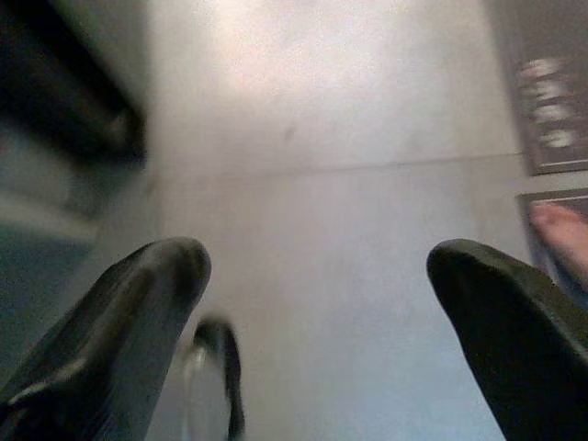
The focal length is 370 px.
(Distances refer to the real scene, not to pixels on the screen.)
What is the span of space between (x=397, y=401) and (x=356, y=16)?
2.403ft

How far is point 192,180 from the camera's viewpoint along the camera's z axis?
681 millimetres

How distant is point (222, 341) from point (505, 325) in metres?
0.597

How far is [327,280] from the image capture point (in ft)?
2.146

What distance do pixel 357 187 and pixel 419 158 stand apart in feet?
0.444

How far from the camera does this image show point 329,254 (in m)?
0.662

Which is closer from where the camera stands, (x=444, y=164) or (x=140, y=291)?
(x=140, y=291)

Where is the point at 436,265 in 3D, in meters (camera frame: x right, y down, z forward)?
(0.039, 0.013, 0.100)

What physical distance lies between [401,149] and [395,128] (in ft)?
0.145

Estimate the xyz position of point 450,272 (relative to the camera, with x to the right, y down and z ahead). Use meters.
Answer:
(0.040, 0.013, 0.092)

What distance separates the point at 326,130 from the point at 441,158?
22.7cm

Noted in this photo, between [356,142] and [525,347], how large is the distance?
26.02 inches

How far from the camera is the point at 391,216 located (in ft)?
2.221

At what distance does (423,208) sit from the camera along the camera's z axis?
0.682 meters

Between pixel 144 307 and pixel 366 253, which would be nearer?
pixel 144 307

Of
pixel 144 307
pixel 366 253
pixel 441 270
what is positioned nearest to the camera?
pixel 144 307

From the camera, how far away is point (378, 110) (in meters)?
0.716

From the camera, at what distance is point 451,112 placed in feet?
2.377

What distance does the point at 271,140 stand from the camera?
0.696 metres

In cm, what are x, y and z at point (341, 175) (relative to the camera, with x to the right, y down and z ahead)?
(9.3, -8.0, 68.8)

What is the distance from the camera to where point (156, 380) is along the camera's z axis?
0.247ft

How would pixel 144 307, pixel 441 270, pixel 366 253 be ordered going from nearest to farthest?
pixel 144 307, pixel 441 270, pixel 366 253

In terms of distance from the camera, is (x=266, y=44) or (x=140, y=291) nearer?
(x=140, y=291)
